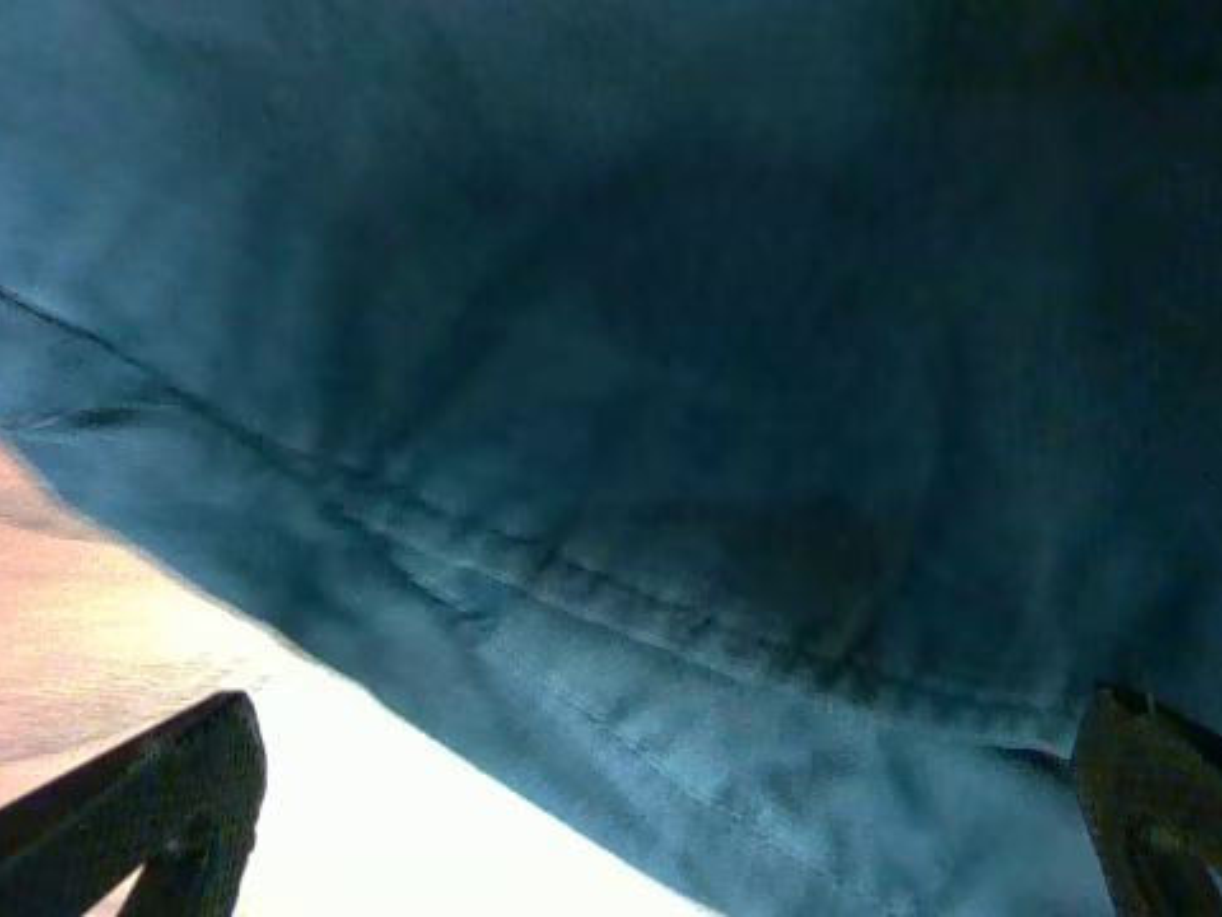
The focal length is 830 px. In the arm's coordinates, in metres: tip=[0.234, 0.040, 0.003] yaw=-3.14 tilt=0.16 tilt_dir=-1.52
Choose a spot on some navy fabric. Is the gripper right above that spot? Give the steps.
Navy fabric: pixel (767, 380)
Where the gripper would land: (662, 674)
Offset right in the picture ≈ 0.012 m
Offset up in the picture ≈ 0.040 m
Picture right, in the arm's axes = (cos(yaw), sin(yaw)) = (cos(-3.14), sin(-3.14)) = (-1.000, -0.002)
Picture up, in the arm's axes = (-sin(yaw), cos(yaw)) = (0.002, -1.000)
Move = offset right * picture right + offset up * picture up = 0.012 * (-1.000, -0.002) + 0.040 * (0.002, -1.000) = (-0.012, -0.040) m
Goal = tip + move = (0.234, 0.040) + (-0.012, -0.040) = (0.222, 0.000) m
Length of the move = sqrt((-0.012)^2 + (-0.040)^2) = 0.042 m
Lined up (within 0.02 m)? 0.042 >= 0.02, so no
